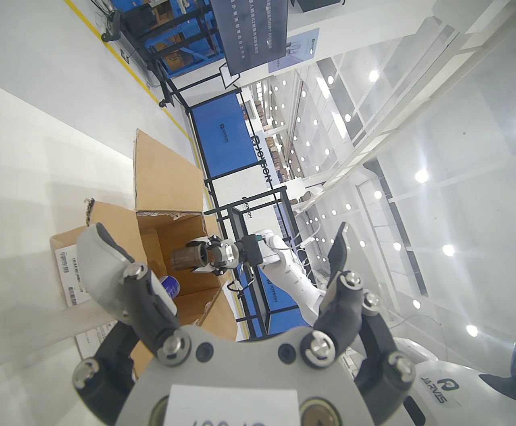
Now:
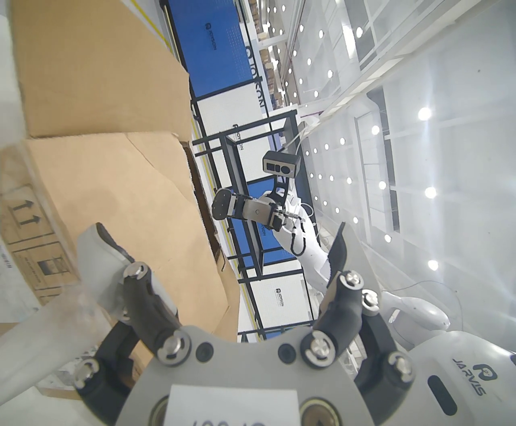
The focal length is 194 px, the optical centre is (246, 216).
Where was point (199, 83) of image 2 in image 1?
[214, 166]
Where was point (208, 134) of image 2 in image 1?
[220, 205]
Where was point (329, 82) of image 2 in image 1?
[328, 158]
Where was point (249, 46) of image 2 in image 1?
[254, 136]
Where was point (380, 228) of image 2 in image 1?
[406, 294]
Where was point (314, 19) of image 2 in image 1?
[309, 112]
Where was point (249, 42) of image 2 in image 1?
[253, 133]
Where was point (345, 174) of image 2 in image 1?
[357, 237]
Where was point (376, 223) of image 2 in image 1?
[401, 287]
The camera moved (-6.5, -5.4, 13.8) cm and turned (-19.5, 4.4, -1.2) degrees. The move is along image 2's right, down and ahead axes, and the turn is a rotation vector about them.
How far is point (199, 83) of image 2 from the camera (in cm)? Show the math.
Match in image 1: (214, 166)
Lens distortion: small
Without the rotation = (214, 166) rotated by (19.5, -4.4, 1.2) degrees = (194, 83)
Disparity in x = 194 - 199 = -5 px, too small to triangulate
Depth by eye ~ 281.2 cm
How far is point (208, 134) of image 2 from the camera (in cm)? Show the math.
Match in image 1: (220, 205)
Lens distortion: small
Without the rotation = (220, 205) rotated by (19.5, -4.4, 1.2) degrees = (203, 133)
Disparity in x = 203 - 208 = -5 px, too small to triangulate
Depth by eye ~ 298.8 cm
